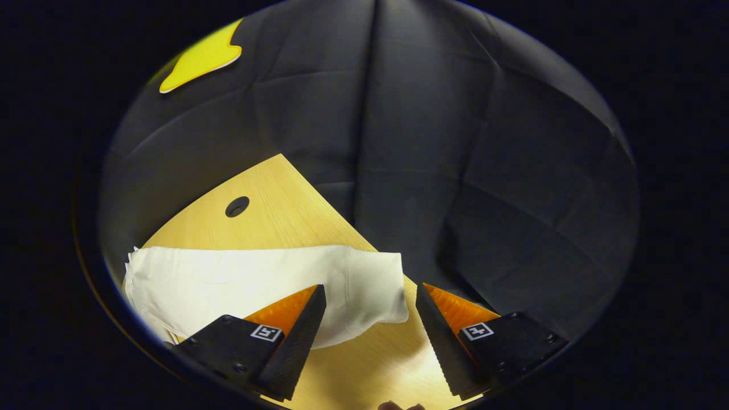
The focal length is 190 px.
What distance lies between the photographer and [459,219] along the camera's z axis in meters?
0.508

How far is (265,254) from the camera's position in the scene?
0.208 m

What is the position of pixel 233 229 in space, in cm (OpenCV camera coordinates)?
(-21.6, 3.7, 24.0)

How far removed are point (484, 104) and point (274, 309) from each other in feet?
1.807

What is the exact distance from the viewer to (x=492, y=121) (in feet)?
1.037

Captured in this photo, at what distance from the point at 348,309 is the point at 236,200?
29.6cm

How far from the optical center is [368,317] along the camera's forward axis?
151 millimetres

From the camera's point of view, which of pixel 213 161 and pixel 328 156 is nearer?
pixel 213 161

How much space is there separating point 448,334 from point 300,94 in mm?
484

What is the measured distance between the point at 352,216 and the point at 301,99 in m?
0.414

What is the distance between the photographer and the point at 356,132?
442mm

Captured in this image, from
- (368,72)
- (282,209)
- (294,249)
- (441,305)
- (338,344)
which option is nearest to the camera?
(441,305)

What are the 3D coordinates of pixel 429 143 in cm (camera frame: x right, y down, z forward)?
(16.1, -19.2, 41.6)

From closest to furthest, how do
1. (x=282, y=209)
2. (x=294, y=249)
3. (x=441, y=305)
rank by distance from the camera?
(x=441, y=305), (x=294, y=249), (x=282, y=209)

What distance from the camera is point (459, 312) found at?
87mm

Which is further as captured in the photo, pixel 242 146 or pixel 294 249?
pixel 242 146

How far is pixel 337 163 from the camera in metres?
0.488

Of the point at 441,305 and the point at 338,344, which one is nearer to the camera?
the point at 441,305

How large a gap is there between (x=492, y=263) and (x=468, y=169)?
335 mm

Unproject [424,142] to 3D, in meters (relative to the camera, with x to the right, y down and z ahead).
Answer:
(0.148, -0.194, 0.414)

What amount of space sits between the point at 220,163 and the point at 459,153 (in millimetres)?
601

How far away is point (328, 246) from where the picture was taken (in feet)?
0.711

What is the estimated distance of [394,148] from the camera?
0.425 metres
